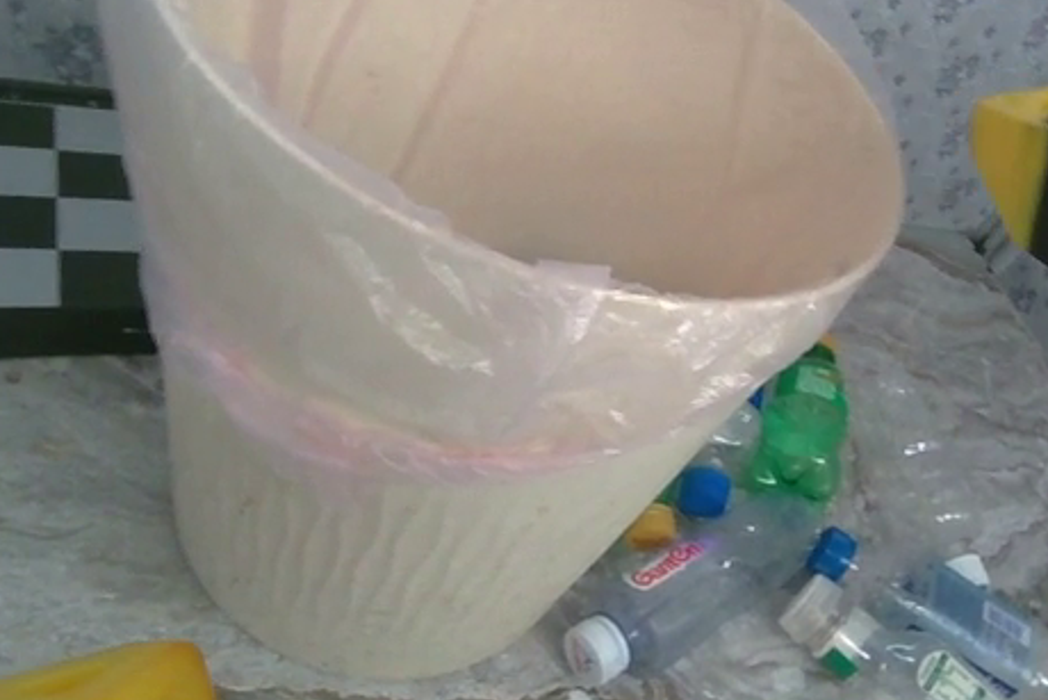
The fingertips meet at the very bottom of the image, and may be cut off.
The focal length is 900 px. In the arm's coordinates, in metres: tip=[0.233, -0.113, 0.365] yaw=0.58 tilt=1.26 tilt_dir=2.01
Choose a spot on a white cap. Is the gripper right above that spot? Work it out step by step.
White cap: at (598, 653)
Where the gripper would land: below the picture
Offset right in the picture ~ 0.107 m
Offset up in the picture ~ 0.164 m
Picture right, in the arm's axes = (cos(yaw), sin(yaw)) = (cos(0.58), sin(0.58)) = (0.836, 0.548)
Picture up, in the arm's axes = (-sin(yaw), cos(yaw)) = (-0.548, 0.836)
Move = offset right * picture right + offset up * picture up = 0.107 * (0.836, 0.548) + 0.164 * (-0.548, 0.836) = (0.000, 0.196) m
Goal = tip + move = (0.233, -0.113) + (0.000, 0.196) = (0.233, 0.083) m
Distance to move = sqrt(0.000**2 + 0.196**2) = 0.196 m
Lined up (within 0.02 m)? 0.196 >= 0.02, so no
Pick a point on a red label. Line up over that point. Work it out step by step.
Red label: at (668, 562)
Where the gripper would land: below the picture
Offset right in the picture ~ 0.140 m
Offset up in the picture ~ 0.218 m
Picture right, in the arm's axes = (cos(yaw), sin(yaw)) = (cos(0.58), sin(0.58)) = (0.836, 0.548)
Picture up, in the arm's axes = (-sin(yaw), cos(yaw)) = (-0.548, 0.836)
Move = offset right * picture right + offset up * picture up = 0.140 * (0.836, 0.548) + 0.218 * (-0.548, 0.836) = (-0.002, 0.259) m
Goal = tip + move = (0.233, -0.113) + (-0.002, 0.259) = (0.231, 0.146) m
Distance to move = sqrt((-0.002)**2 + 0.259**2) = 0.259 m
Already lined up (within 0.02 m)? 0.259 >= 0.02, so no
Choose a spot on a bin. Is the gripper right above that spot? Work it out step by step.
Bin: at (506, 181)
Where the gripper would land: below the picture
Offset right in the picture ~ 0.003 m
Offset up in the picture ~ 0.368 m
Picture right, in the arm's axes = (cos(yaw), sin(yaw)) = (cos(0.58), sin(0.58)) = (0.836, 0.548)
Picture up, in the arm's axes = (-sin(yaw), cos(yaw)) = (-0.548, 0.836)
Move = offset right * picture right + offset up * picture up = 0.003 * (0.836, 0.548) + 0.368 * (-0.548, 0.836) = (-0.199, 0.309) m
Goal = tip + move = (0.233, -0.113) + (-0.199, 0.309) = (0.034, 0.196) m
Distance to move = sqrt((-0.199)**2 + 0.309**2) = 0.368 m
Lined up (within 0.02 m)? 0.368 >= 0.02, so no
